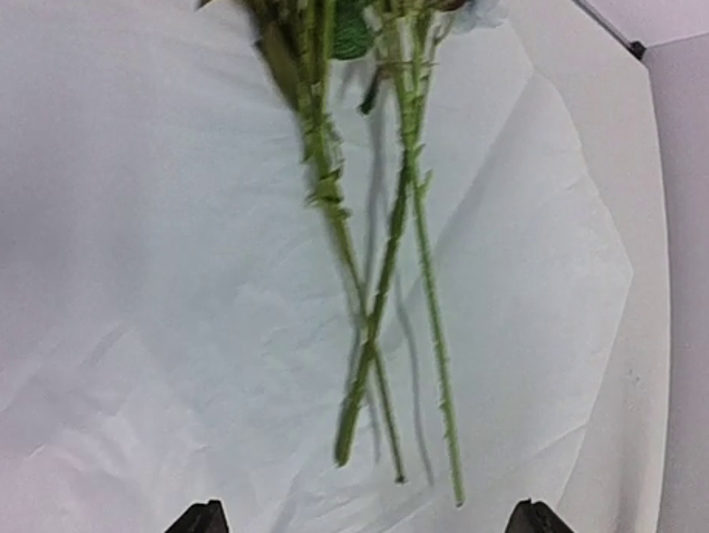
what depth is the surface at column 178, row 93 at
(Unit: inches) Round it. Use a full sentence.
The estimated depth of the surface at column 178, row 93 from the camera is 8in.

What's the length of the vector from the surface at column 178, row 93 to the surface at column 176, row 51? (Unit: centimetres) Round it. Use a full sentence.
distance from the surface at column 178, row 93 to the surface at column 176, row 51 is roughly 2cm

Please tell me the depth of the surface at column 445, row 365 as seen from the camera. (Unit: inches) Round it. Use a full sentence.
Seen from the camera, the surface at column 445, row 365 lies at a depth of 12in.

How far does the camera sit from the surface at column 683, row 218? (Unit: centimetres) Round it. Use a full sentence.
The range from the camera to the surface at column 683, row 218 is 63cm.

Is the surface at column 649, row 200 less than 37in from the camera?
yes

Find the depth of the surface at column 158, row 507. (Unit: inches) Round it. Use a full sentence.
The distance between the lens and the surface at column 158, row 507 is 8in.

